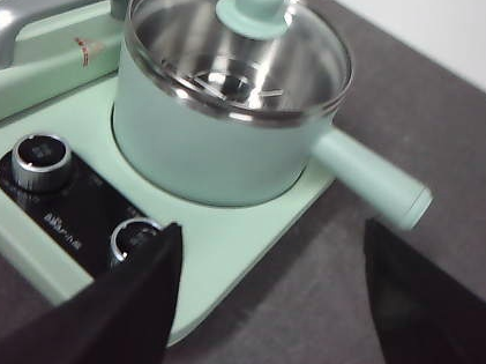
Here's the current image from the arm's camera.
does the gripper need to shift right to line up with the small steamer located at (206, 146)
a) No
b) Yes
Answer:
a
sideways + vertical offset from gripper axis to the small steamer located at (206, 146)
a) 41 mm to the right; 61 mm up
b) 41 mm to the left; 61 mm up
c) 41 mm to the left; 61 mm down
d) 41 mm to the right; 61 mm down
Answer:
c
